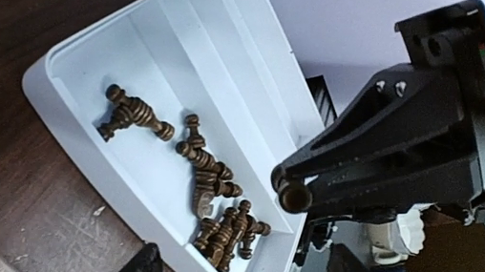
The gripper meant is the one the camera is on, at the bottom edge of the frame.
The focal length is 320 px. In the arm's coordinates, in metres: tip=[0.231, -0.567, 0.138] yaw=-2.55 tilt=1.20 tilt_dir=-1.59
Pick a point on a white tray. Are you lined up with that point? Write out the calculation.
White tray: pixel (200, 47)
Going straight down, the gripper lands at: (68, 235)
Error right in the image ≈ 0.095 m
Error up in the image ≈ 0.175 m
Image right, in the arm's axes = (cos(yaw), sin(yaw)) = (cos(-2.55), sin(-2.55)) = (-0.830, -0.558)
Image up, in the arm's axes = (-sin(yaw), cos(yaw)) = (0.558, -0.830)
Move = error right · image right + error up · image up = 0.095 · (-0.830, -0.558) + 0.175 · (0.558, -0.830) = (0.019, -0.198) m
New position = tip + move = (0.231, -0.567) + (0.019, -0.198) = (0.250, -0.765) m
Length of the move = √(0.019² + (-0.198)²) = 0.199 m
Lined up (within 0.02 m)? 0.199 ≥ 0.02, so no
